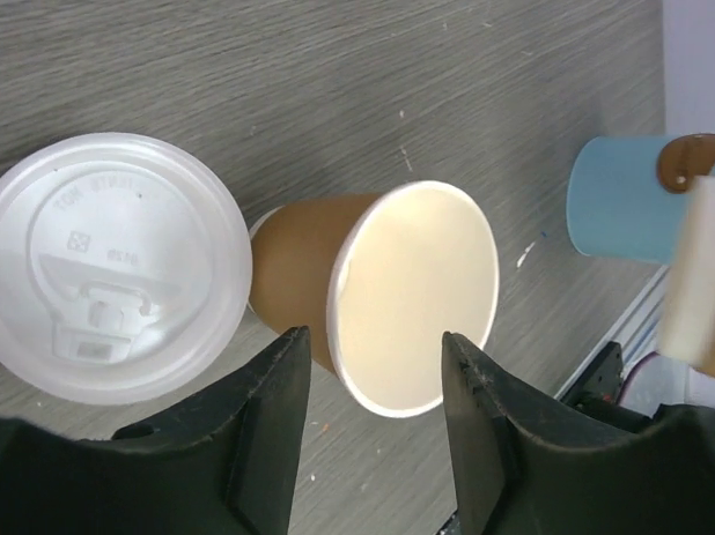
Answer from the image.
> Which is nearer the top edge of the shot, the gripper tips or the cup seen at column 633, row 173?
The cup seen at column 633, row 173.
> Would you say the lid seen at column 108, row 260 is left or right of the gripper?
left
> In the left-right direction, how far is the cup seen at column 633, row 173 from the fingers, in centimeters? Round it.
right 20
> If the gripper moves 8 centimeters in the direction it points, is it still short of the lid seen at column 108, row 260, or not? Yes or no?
No.
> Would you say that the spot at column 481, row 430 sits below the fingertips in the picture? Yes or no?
Yes.
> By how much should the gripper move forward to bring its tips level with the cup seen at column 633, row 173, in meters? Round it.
0.23
